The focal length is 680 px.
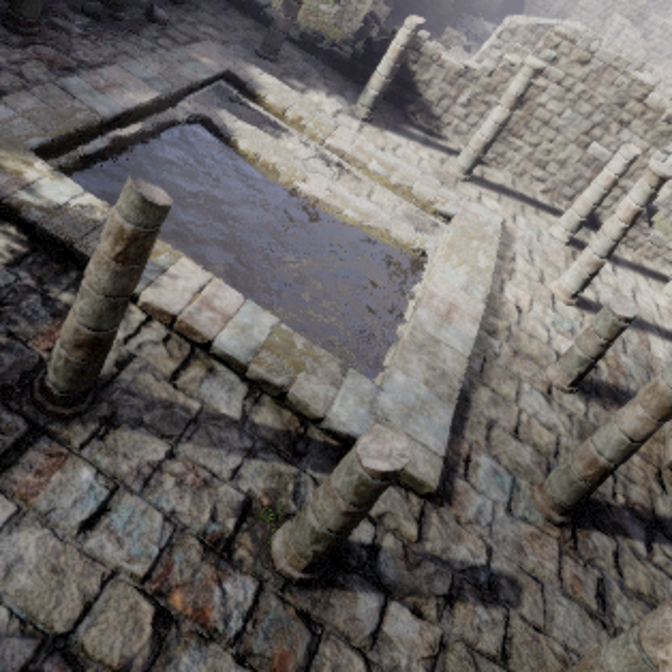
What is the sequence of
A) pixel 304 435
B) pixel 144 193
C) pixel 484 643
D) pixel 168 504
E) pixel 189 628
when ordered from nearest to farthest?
pixel 144 193 → pixel 189 628 → pixel 168 504 → pixel 484 643 → pixel 304 435

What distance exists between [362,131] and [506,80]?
203 inches

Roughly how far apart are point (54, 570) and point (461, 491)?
594cm

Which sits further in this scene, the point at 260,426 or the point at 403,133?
the point at 403,133

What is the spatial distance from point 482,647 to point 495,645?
21 centimetres

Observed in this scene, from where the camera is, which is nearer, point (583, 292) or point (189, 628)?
point (189, 628)

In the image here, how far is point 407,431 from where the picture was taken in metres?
10.9

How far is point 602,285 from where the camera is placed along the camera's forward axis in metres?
19.2

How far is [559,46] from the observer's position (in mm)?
19394

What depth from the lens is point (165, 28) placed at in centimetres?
1784

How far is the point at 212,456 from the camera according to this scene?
30.4 ft

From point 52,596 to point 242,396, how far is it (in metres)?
3.58

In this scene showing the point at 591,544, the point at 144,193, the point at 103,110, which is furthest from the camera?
the point at 103,110

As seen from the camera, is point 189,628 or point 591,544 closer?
point 189,628

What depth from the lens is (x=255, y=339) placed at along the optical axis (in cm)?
1055

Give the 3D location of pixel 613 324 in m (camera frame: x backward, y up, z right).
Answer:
(-13.31, 0.33, 5.27)

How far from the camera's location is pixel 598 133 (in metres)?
20.5

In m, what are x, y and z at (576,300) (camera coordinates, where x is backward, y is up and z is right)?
(-17.21, 1.00, 5.97)

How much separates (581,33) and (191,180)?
13295mm

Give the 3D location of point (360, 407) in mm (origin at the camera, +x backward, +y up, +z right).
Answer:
(-10717, -972, 365)

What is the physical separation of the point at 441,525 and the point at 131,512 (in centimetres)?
440

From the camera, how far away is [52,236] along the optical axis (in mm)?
10111

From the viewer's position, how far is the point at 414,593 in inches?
372
